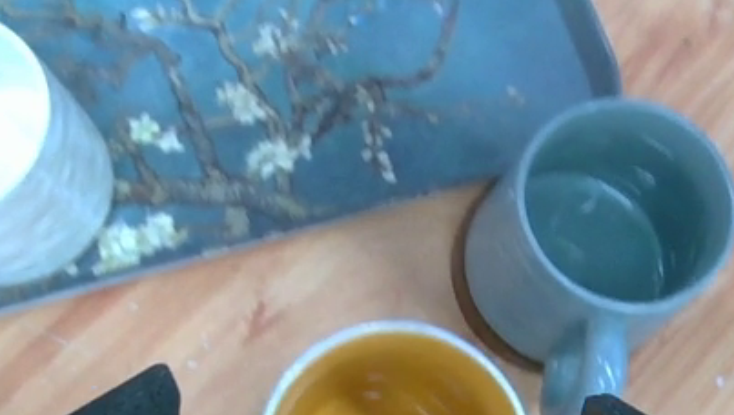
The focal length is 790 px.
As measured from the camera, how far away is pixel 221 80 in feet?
1.36

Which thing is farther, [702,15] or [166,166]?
[702,15]

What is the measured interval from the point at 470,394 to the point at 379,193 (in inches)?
5.92

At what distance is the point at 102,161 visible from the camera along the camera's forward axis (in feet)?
1.23

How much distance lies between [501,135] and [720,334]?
15.1cm

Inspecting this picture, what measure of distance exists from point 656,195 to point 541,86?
94 millimetres

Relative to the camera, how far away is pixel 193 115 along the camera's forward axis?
406 mm

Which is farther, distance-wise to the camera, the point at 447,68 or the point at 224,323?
the point at 447,68

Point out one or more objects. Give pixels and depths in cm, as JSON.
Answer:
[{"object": "tray", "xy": [361, 64], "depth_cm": 42.4}]

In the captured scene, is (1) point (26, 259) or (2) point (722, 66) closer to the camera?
(1) point (26, 259)

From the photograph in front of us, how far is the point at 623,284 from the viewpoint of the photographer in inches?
15.15

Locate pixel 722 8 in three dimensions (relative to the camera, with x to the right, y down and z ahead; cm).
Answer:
(20.3, -11.3, 46.0)

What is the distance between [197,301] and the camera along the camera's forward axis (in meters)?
0.38

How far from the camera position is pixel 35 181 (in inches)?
12.22

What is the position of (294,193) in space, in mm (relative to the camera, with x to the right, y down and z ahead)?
(-36, -6, 397)

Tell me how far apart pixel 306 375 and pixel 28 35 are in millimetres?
264

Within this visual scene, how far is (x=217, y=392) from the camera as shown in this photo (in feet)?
1.19

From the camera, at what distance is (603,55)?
0.42 m
